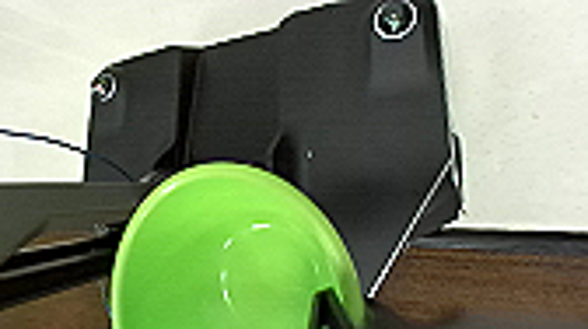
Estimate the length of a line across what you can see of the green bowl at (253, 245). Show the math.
Actual size ≈ 10.7 cm
Edge pixels: (120, 245), (344, 245)
Size in the image = 344 − 120 = 224 px
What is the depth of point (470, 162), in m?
0.628
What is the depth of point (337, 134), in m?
0.428
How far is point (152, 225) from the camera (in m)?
0.156
